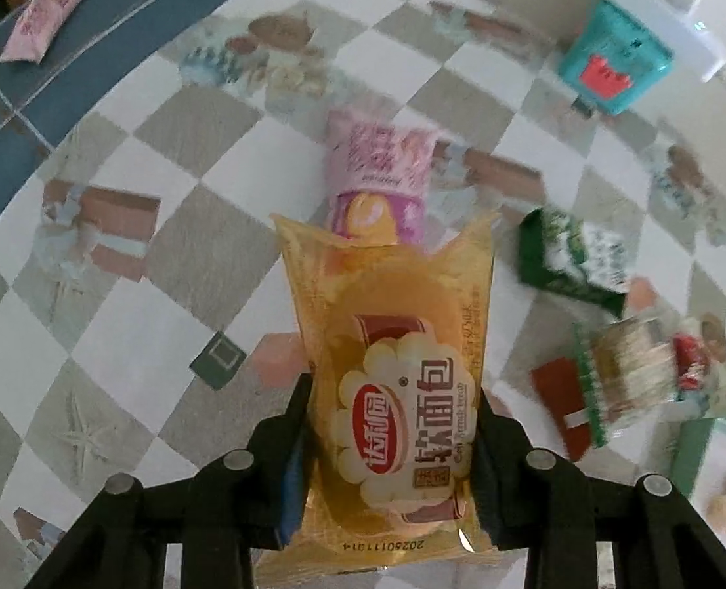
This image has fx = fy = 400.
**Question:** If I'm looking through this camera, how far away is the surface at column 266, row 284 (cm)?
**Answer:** About 20.0 cm

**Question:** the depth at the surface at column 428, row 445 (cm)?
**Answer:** About 8.8 cm

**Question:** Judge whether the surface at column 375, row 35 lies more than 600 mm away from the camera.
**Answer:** Nope

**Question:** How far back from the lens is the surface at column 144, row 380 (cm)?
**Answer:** About 17.6 cm

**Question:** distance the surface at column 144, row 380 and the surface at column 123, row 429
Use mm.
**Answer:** About 28 mm

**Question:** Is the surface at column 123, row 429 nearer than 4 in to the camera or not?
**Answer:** Nope

